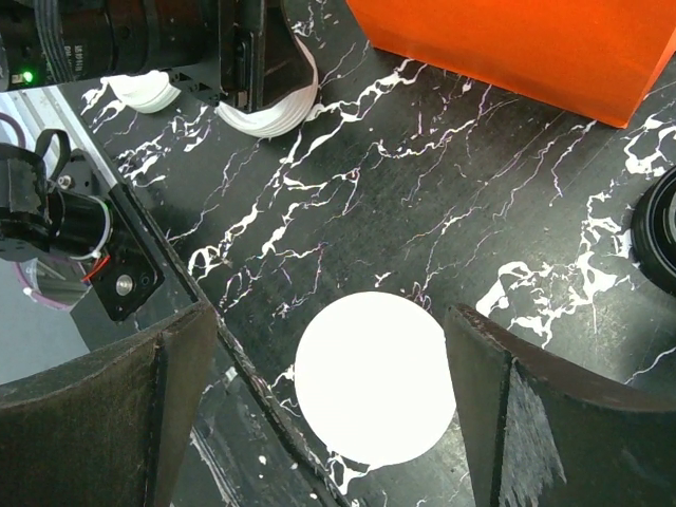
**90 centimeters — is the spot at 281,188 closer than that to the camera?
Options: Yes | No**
Yes

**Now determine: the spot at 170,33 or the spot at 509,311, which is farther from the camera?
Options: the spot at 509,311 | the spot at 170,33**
the spot at 509,311

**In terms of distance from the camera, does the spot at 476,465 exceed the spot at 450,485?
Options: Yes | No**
No

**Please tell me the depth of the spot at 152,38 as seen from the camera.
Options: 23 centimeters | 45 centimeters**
23 centimeters

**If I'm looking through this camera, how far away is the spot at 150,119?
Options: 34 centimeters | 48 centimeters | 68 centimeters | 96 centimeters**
48 centimeters

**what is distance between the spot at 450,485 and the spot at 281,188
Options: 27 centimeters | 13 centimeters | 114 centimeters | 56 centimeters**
27 centimeters

